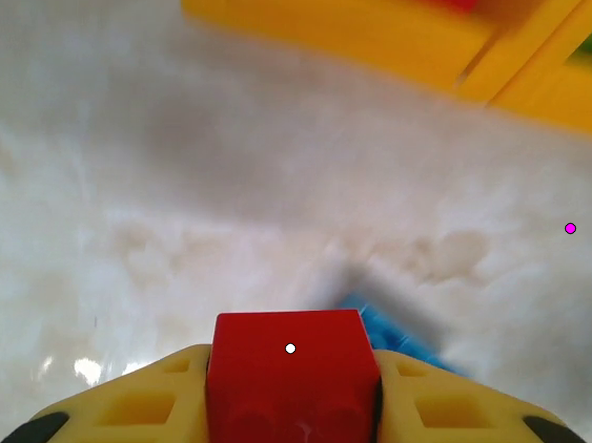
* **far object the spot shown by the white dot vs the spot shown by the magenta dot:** The spot shown by the magenta dot
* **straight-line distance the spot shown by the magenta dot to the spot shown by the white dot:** 20 cm
